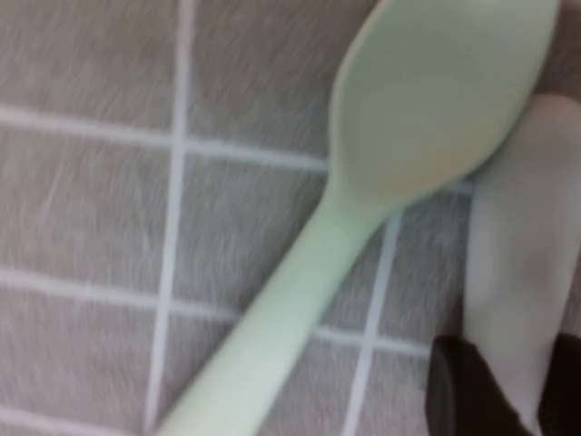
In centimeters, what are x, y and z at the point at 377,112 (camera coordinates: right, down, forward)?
(1.8, -2.4, 11.1)

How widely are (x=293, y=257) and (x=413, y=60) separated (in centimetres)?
4.7

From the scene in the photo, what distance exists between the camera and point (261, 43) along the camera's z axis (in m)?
0.12

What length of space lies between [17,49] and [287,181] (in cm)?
6.7

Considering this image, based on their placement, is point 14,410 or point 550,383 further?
point 14,410

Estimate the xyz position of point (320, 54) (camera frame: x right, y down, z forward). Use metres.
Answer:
(0.007, -0.037, 0.117)

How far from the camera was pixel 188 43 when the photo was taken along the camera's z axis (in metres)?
0.12

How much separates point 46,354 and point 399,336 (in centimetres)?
8.8

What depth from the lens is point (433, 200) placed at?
0.12 m

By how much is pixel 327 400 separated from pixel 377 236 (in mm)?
43

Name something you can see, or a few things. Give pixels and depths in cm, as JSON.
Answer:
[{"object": "spoon", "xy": [362, 201], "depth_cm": 11.5}, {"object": "fork", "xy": [516, 263], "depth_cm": 11.3}]

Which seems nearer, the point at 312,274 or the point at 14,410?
the point at 312,274

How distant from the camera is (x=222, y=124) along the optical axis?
0.12m

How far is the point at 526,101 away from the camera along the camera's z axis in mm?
109

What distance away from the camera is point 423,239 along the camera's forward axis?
12.4cm

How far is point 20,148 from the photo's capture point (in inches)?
5.05

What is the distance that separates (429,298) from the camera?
127mm

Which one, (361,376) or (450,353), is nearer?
(450,353)
